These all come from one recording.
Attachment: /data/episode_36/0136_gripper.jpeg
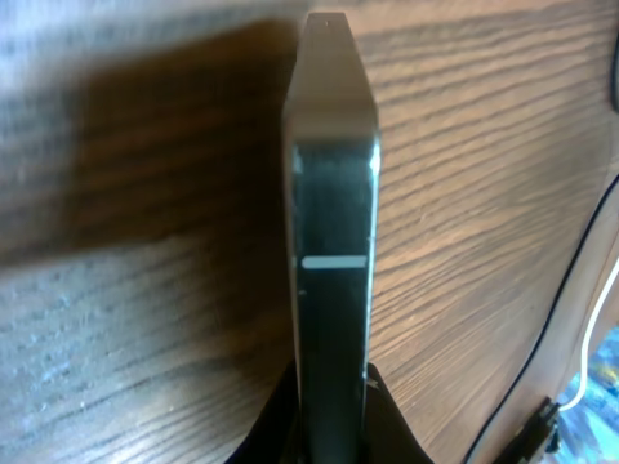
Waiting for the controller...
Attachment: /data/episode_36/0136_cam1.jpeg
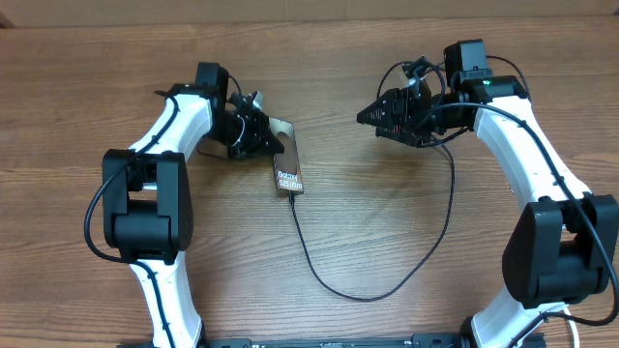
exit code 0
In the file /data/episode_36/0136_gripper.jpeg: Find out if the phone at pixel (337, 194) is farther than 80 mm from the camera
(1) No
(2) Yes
(1) No
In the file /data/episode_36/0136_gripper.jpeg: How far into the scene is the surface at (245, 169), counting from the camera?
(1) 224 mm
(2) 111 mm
(2) 111 mm
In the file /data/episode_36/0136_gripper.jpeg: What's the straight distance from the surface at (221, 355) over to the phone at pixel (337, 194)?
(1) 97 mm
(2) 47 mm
(1) 97 mm
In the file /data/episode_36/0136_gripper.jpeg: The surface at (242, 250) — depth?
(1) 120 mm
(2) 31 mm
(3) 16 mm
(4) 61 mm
(1) 120 mm
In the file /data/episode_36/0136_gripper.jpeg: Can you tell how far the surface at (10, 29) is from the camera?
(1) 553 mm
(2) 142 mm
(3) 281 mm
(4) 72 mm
(4) 72 mm
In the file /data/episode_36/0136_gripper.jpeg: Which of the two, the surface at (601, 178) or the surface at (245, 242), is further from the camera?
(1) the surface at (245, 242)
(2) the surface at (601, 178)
(2) the surface at (601, 178)
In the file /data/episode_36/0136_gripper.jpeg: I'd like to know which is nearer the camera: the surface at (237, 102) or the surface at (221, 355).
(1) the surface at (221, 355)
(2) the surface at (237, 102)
(2) the surface at (237, 102)
